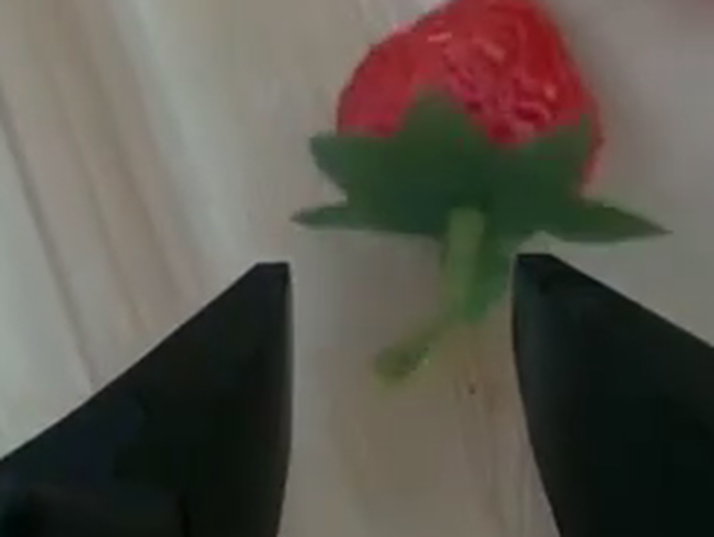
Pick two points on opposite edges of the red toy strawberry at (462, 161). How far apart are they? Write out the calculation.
Physical size: about 4.0 cm
Endpoints: (348, 226), (587, 92)
Size in pixels = sqrt((587 - 348)^2 + (226 - 92)^2) = 274 px
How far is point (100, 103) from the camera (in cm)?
16.0
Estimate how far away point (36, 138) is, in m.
0.165
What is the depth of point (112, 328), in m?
0.158
